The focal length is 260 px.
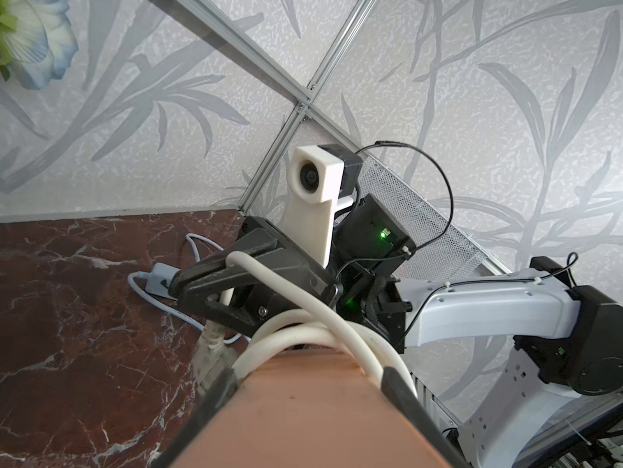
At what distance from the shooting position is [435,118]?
27.14 inches

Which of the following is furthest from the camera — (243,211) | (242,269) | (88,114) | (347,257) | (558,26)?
(243,211)

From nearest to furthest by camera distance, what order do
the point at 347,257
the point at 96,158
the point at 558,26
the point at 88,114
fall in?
the point at 347,257
the point at 88,114
the point at 96,158
the point at 558,26

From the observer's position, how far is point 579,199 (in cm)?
59.7

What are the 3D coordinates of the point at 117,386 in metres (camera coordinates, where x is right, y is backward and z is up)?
(-0.239, -0.320, -0.175)

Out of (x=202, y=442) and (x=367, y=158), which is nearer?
(x=202, y=442)

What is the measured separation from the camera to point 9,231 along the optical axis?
1.214 feet

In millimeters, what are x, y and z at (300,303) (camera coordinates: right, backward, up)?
(-4, -104, -26)

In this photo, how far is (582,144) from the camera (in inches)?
23.03

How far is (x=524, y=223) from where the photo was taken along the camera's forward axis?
0.641 meters

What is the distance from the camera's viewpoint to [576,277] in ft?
2.012

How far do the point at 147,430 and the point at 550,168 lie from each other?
0.886m

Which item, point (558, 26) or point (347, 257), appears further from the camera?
point (558, 26)

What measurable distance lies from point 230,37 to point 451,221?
636mm

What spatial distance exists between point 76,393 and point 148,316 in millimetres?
126

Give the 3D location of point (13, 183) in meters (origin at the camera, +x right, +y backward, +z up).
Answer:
(-0.443, -0.384, 0.070)

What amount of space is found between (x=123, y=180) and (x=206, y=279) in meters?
0.507

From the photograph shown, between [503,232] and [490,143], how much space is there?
0.211 metres

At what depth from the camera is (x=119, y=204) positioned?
0.550 meters

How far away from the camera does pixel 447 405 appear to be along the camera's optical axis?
755mm

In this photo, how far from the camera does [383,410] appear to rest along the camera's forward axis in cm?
7.1

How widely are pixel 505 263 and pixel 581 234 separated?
156 mm

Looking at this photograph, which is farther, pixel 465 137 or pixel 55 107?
pixel 465 137
